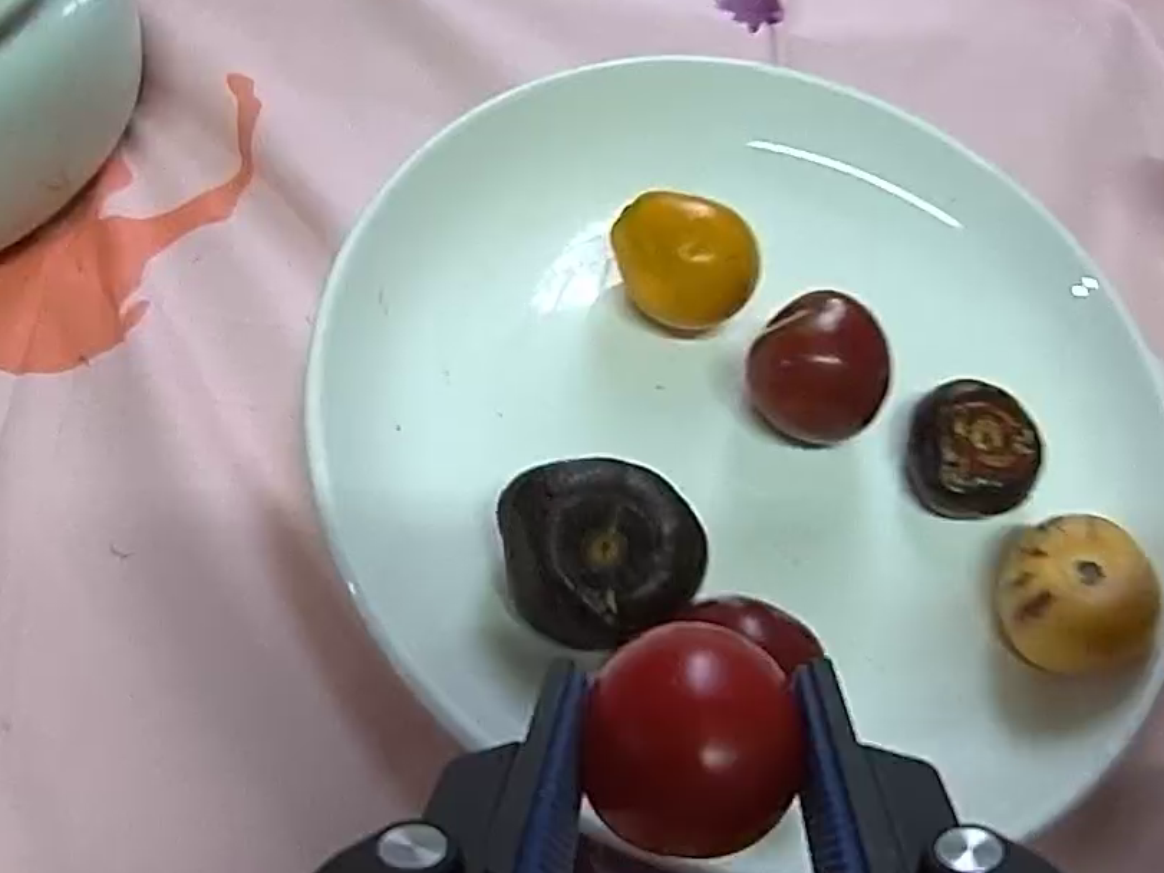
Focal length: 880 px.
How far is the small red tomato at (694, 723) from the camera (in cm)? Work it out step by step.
Real size ≈ 3.1 cm
Opposite edges: (682, 857), (704, 623)
Apparent size = √((704 − 682)² + (857 − 623)²) = 235 px
Distance from the camera = focal length × real size ÷ apparent size = 880 × 3.1 ÷ 235 = 11.6 cm
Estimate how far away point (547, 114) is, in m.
0.257
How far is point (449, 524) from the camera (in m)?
0.210
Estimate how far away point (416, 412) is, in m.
0.218
